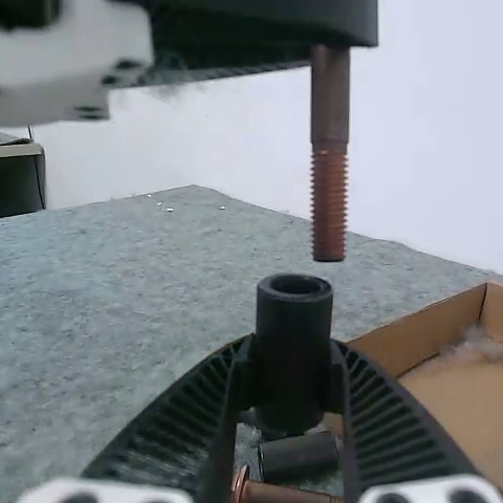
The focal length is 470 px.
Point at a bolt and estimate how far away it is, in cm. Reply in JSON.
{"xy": [329, 63], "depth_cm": 10.6}
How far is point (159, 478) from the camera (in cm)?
7.5
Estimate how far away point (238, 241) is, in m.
0.535
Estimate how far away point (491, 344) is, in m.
0.332
